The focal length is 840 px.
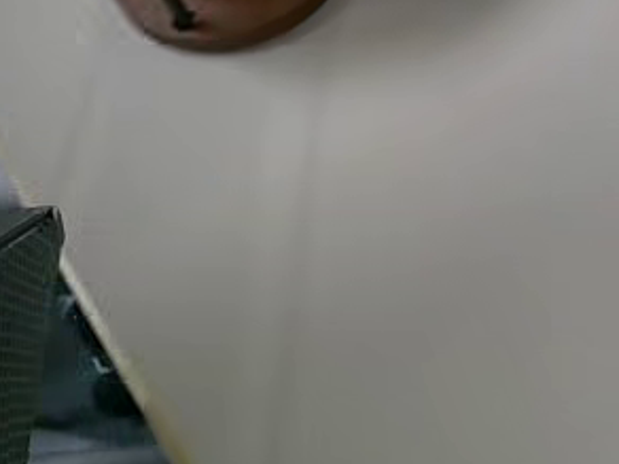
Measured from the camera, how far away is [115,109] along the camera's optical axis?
0.31 meters

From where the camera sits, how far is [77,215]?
301 millimetres

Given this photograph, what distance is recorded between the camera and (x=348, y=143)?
0.958ft

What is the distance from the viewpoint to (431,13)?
30.3cm

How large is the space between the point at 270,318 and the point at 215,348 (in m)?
0.02

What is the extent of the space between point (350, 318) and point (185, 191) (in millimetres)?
75

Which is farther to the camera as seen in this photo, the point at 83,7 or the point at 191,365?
the point at 83,7

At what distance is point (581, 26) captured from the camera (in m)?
0.29

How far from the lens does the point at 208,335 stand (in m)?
0.28

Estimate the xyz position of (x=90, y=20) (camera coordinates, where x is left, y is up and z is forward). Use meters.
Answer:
(0.089, 0.086, 0.330)

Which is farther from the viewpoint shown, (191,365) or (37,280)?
(191,365)

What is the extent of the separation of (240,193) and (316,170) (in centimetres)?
2.8

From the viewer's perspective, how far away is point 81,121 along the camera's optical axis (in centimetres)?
31.4

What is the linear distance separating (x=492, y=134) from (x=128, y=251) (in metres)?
0.13

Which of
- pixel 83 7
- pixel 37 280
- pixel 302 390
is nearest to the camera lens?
pixel 37 280

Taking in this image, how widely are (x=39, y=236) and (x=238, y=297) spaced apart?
18.6cm

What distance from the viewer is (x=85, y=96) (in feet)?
1.04

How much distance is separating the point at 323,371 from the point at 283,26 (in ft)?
0.42

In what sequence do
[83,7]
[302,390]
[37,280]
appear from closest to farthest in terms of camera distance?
[37,280] → [302,390] → [83,7]

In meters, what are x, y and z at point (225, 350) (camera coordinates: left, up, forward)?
(0.027, -0.038, 0.275)

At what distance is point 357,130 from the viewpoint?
0.962ft

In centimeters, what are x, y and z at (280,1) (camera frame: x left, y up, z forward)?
(1.1, 8.7, 30.8)
